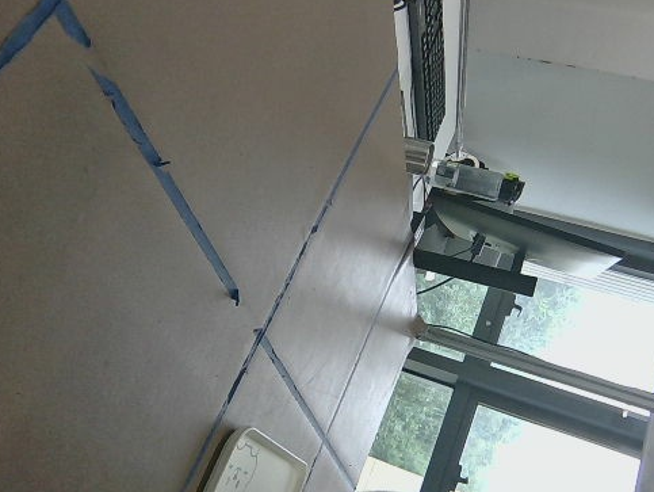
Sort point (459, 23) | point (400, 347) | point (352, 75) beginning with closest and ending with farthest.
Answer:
1. point (352, 75)
2. point (400, 347)
3. point (459, 23)

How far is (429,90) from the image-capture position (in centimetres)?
133.7

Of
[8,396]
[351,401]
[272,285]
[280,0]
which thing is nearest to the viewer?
[8,396]

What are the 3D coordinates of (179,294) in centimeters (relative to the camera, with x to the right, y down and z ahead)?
(-11.2, 3.7, 47.7)

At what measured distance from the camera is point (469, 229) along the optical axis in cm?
120.7

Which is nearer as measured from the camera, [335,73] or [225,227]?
[225,227]

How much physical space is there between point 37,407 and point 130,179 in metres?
0.14

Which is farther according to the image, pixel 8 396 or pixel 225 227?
pixel 225 227

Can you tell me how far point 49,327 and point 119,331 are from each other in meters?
0.06

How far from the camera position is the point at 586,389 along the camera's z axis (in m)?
1.39

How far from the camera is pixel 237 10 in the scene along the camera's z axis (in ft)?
1.49

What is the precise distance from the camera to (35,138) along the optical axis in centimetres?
31.8

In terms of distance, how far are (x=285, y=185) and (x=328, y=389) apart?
0.41 meters

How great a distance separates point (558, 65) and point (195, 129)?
211.3 centimetres

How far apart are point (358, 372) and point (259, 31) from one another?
69.2 centimetres

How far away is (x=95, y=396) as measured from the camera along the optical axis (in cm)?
41.3

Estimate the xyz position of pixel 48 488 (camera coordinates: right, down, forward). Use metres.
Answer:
(-0.175, 0.152, 0.391)

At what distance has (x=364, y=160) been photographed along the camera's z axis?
2.621 ft

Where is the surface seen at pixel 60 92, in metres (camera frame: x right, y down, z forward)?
(-0.135, -0.077, 0.326)

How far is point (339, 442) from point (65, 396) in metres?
0.74

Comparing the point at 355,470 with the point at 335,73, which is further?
the point at 355,470

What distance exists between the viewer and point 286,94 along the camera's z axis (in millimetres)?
553

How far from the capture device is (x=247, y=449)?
2.219 ft
